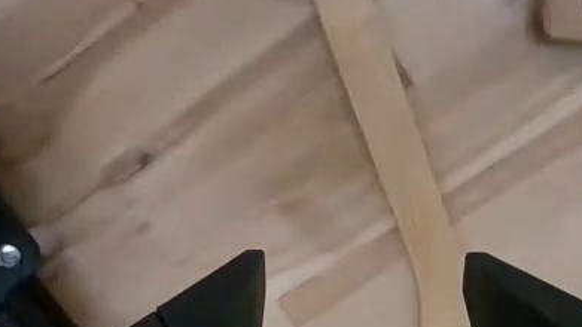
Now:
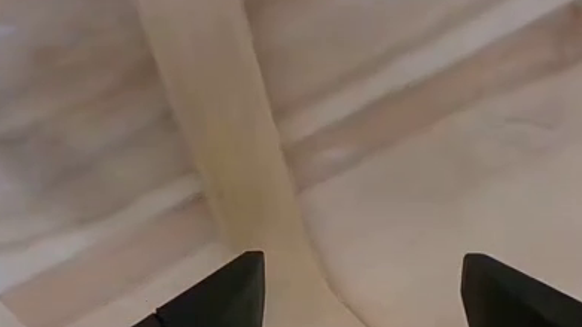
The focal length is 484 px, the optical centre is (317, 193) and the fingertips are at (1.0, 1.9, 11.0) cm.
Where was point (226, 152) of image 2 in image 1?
[409, 200]
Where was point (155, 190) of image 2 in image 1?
[367, 227]
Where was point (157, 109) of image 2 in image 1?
[369, 178]
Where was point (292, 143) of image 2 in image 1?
[447, 192]
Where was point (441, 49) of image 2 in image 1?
[531, 128]
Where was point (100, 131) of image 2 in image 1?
[337, 194]
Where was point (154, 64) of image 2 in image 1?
[368, 152]
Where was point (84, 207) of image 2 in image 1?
[326, 241]
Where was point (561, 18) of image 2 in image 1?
out of view
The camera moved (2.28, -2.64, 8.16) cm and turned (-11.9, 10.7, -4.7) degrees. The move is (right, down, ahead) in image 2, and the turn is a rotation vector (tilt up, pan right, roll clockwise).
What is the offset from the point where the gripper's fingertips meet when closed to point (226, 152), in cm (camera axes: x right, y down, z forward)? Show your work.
In image 1: (409, 200)
Lens distortion: small
Without the rotation = (409, 200) rotated by (11.9, -10.7, 4.7) degrees = (321, 103)
Disparity in x = 321 − 226 = 95 px
Pixels from centre = 321 − 317 = 4 px
Depth = (focal length × move right − pixels from centre × move ahead) / disparity = (484 × 2.28 − 4 × 8.16) / 95 = (1103.52 − 32.64) / 95 = 1070.88 / 95 = 11.3 cm
Right of the camera = (x − centre x) × depth / focal length = (226 − 317) × 11.3 / 484 = -2.1 cm
Down from the camera = (y − centre y) × depth / focal length = (152 − 193) × 11.3 / 484 = -1.0 cm
From the fingertips = (right, down, depth) − fingertips = (-2.1, -1.0, 11.3) − (1.0, 1.9, 11.0) = (-3.1, -2.9, 0.3) cm
Is that point where the fingertips would close? no
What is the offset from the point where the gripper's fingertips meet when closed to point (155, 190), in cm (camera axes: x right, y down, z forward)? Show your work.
In image 1: (367, 227)
Lens distortion: small
Without the rotation = (367, 227) rotated by (11.9, -10.7, 4.7) degrees = (277, 126)
Disparity in x = 277 − 155 = 122 px
Pixels from centre = 277 − 317 = -40 px
Depth = (focal length × move right − pixels from centre × move ahead) / disparity = (484 × 2.28 − (-40) × 8.16) / 122 = (1103.52 − (-326.4)) / 122 = 1429.92 / 122 = 11.7 cm
Right of the camera = (x − centre x) × depth / focal length = (155 − 317) × 11.7 / 484 = -3.9 cm
Down from the camera = (y − centre y) × depth / focal length = (190 − 193) × 11.7 / 484 = -0.1 cm
From the fingertips = (right, down, depth) − fingertips = (-3.9, -0.1, 11.7) − (1.0, 1.9, 11.0) = (-4.9, -2.0, 0.7) cm
Is that point where the fingertips would close? maybe
